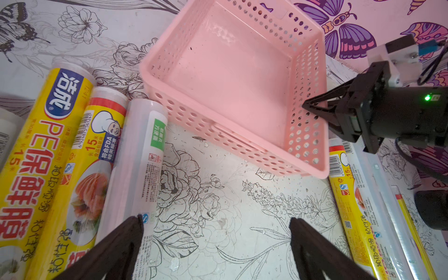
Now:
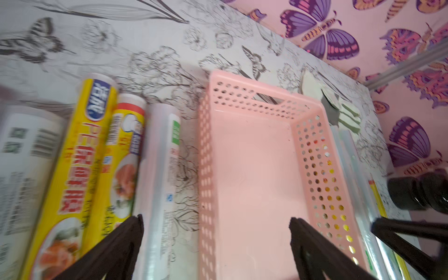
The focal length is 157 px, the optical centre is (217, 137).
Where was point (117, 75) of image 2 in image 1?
[98, 68]
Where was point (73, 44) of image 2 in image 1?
[48, 32]
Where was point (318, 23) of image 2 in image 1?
[330, 17]
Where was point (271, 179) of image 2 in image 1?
[278, 192]
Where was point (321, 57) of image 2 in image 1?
[333, 56]
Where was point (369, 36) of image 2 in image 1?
[388, 31]
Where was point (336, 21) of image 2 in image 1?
[351, 15]
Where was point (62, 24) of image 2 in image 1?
[37, 10]
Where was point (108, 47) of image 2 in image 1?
[90, 37]
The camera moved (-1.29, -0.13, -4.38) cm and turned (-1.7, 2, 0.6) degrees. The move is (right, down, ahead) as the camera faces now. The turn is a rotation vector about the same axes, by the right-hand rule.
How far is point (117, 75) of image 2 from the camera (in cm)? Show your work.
Same point in image 1: (98, 68)
Lens distortion: small
With the camera's turn undone = (98, 68) rotated by (1.7, -2, -0.6) degrees = (87, 62)
Parallax in x = 87 - 117 = -30 px
Pixels from centre = 87 - 217 = -130 px
Depth = (focal length * move right - pixels from centre * move ahead) / parallax = (157 * (-1.29) - (-130) * (-4.38)) / (-30) = (-202.53 - 569.4) / (-30) = -771.93 / (-30) = 25.7 cm
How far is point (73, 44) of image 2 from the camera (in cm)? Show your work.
Same point in image 1: (48, 32)
Lens distortion: small, but non-square pixels can throw off triangulation
Depth: about 24.1 cm
